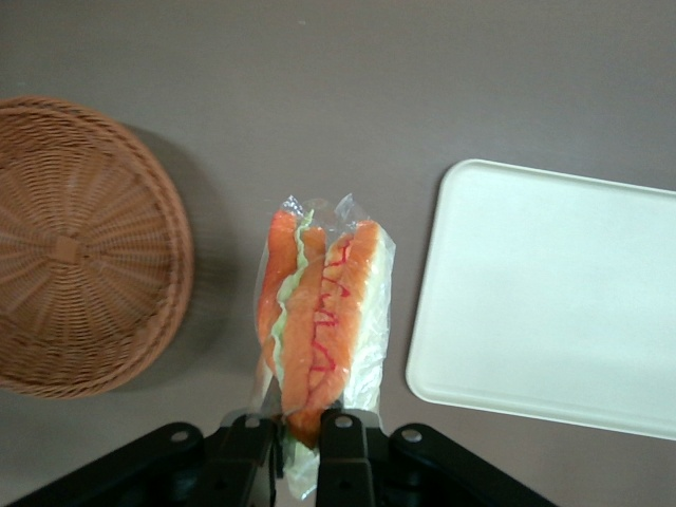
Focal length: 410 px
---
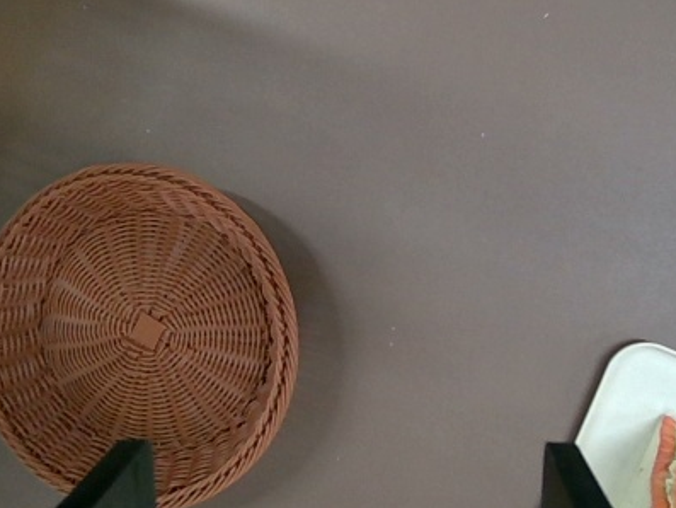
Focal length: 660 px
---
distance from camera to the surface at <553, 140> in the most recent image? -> Roughly 0.540 m.
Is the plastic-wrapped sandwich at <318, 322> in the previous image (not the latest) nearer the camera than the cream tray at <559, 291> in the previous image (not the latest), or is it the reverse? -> The plastic-wrapped sandwich, it seems.
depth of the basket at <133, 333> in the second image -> It's about 0.610 m away.
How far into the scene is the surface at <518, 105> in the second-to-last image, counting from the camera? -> It's about 0.422 m away.
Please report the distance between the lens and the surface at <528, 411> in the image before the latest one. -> It's 0.458 m away.
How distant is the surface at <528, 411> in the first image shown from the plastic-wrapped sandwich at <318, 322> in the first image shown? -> It comes to 0.420 m.
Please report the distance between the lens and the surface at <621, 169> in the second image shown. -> 0.530 m from the camera.
